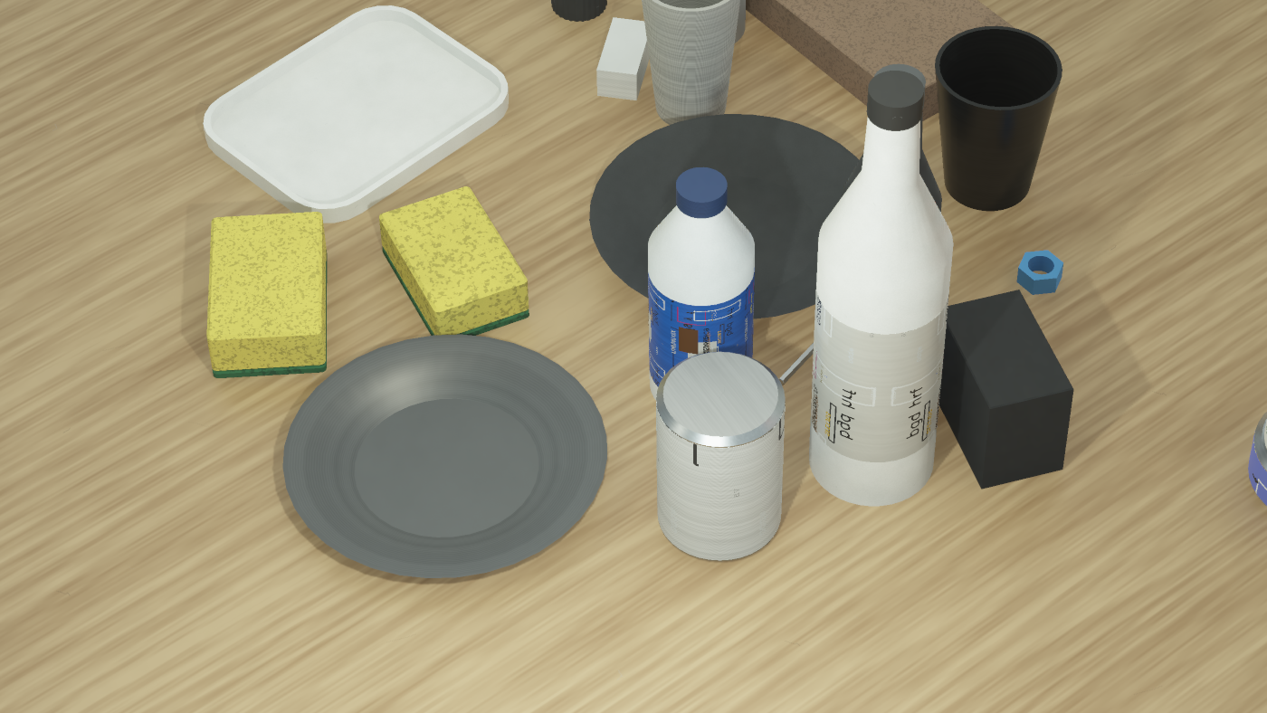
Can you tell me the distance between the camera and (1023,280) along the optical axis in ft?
6.336

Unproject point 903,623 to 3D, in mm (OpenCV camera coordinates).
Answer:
(157, 155, 1750)

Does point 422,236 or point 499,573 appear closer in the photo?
point 499,573

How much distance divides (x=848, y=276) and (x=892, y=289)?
26mm

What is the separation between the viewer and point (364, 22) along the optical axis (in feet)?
6.935

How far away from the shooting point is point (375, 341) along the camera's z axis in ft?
6.267

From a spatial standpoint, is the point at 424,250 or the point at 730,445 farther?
the point at 424,250

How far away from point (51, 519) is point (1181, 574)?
67.4cm

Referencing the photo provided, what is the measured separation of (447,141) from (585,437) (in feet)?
0.933

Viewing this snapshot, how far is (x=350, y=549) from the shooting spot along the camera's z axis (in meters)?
1.772

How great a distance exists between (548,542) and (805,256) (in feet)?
0.976

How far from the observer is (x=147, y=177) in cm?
201.6

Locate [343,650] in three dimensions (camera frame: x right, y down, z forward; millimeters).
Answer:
(-168, 170, 1742)

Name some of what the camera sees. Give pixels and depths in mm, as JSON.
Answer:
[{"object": "bottle", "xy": [699, 277], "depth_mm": 1773}, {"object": "sponge", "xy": [267, 295], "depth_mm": 1887}]

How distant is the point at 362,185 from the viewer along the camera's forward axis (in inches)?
78.89

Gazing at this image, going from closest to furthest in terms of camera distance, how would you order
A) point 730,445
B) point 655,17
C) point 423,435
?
1. point 730,445
2. point 423,435
3. point 655,17

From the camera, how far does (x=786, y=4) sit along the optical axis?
2.081 metres

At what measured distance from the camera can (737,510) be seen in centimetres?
174.6
